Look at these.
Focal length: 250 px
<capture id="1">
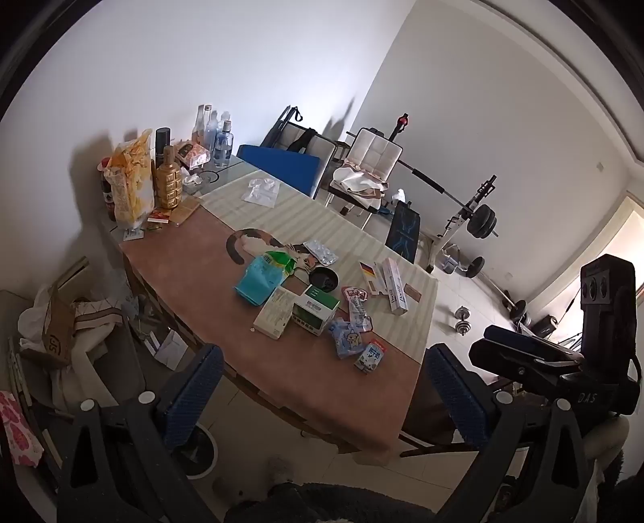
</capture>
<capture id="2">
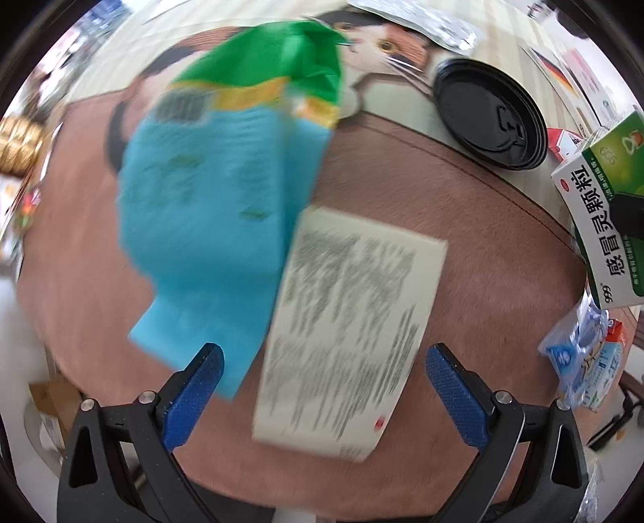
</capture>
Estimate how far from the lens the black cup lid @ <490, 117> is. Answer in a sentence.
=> As far as I can tell, the black cup lid @ <490, 117> is 0.123 m from the camera.
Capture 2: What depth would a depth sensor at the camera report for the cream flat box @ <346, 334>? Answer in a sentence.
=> The cream flat box @ <346, 334> appears at a camera distance of 0.122 m.
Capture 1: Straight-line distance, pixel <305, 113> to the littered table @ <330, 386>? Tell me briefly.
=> Straight-line distance, pixel <305, 113> to the littered table @ <330, 386>: 1.665 m.
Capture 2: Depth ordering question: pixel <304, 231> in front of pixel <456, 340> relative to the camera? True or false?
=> true
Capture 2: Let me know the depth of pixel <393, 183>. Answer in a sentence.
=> Relative to the camera, pixel <393, 183> sits at a depth of 0.140 m.
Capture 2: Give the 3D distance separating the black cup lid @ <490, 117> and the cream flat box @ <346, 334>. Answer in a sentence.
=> Measured in 3D, the distance from the black cup lid @ <490, 117> to the cream flat box @ <346, 334> is 0.184 m.
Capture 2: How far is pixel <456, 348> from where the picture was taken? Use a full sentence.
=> The distance from the camera to pixel <456, 348> comes out to 0.143 m.
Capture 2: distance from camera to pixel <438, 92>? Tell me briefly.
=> In camera coordinates, pixel <438, 92> has a depth of 0.127 m.
